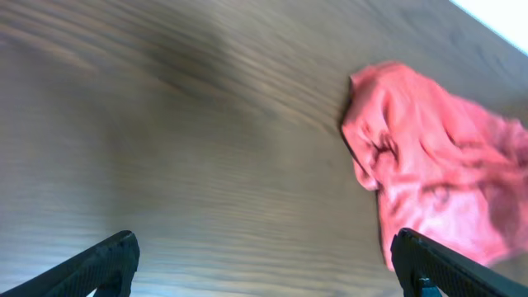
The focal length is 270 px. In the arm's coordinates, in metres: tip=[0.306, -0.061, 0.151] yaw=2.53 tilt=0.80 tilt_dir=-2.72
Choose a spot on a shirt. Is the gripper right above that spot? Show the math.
Shirt: pixel (429, 174)
Where the gripper would land: (177, 219)
Error right in the image ≈ 0.338 m
Error up in the image ≈ 0.059 m
Image right, in the arm's axes = (cos(yaw), sin(yaw)) = (cos(2.53), sin(2.53)) = (-0.819, 0.574)
Image up, in the arm's axes = (-sin(yaw), cos(yaw)) = (-0.574, -0.819)
Move = error right × image right + error up × image up = 0.338 × (-0.819, 0.574) + 0.059 × (-0.574, -0.819) = (-0.311, 0.146) m
Goal = tip + move = (0.306, -0.061) + (-0.311, 0.146) = (-0.005, 0.085) m
Length of the move = √((-0.311)² + 0.146²) = 0.344 m
Lined up (within 0.02 m)? 0.344 ≥ 0.02, so no
